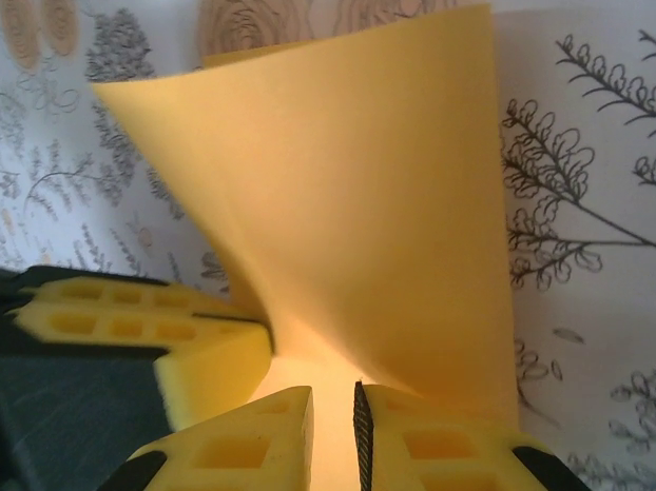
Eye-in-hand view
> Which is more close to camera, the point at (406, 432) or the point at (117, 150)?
The point at (406, 432).
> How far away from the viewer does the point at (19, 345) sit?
3 inches.
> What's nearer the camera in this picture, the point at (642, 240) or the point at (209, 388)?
The point at (642, 240).
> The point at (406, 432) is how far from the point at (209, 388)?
2 inches.
